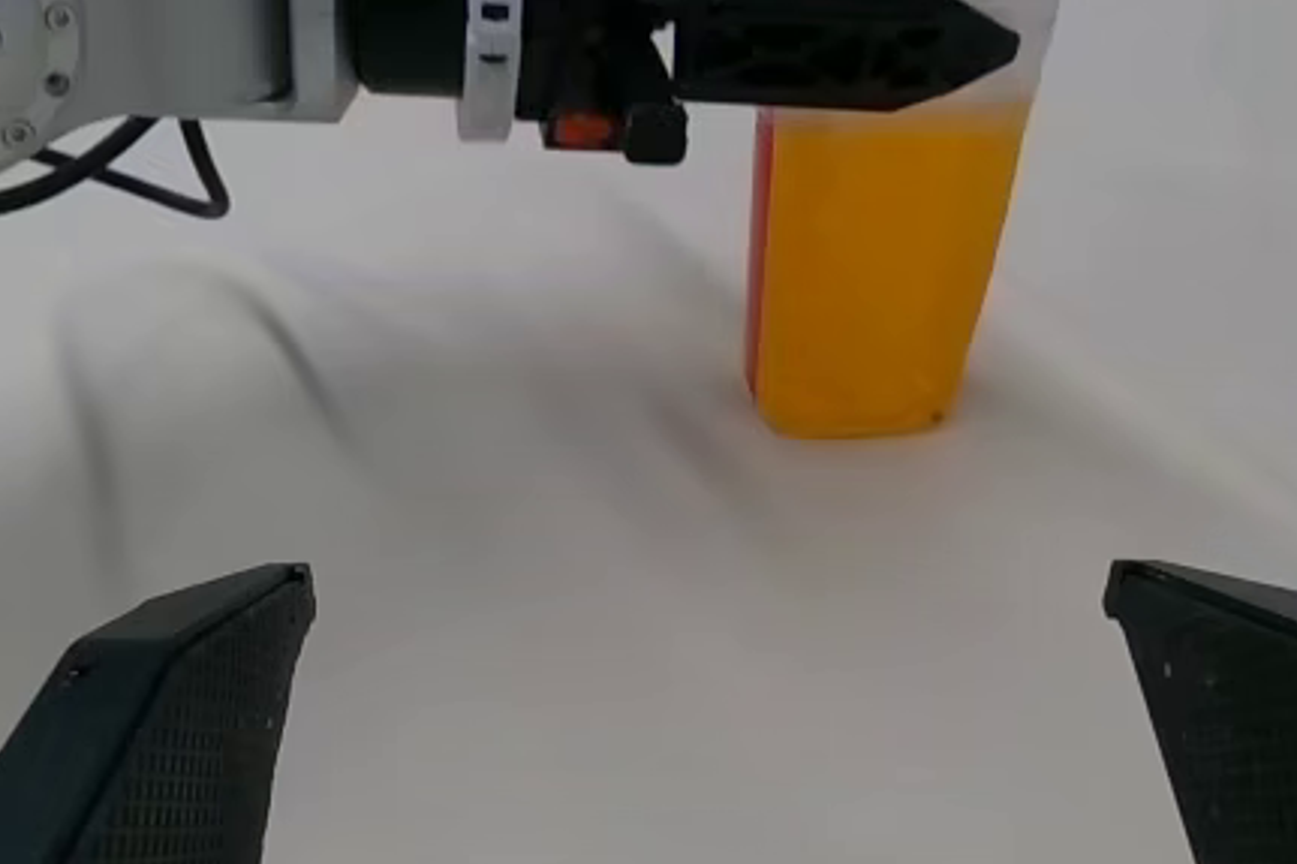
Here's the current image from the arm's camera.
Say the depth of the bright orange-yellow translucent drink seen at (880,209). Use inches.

10.8

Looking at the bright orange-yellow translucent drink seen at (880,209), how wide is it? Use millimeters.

59

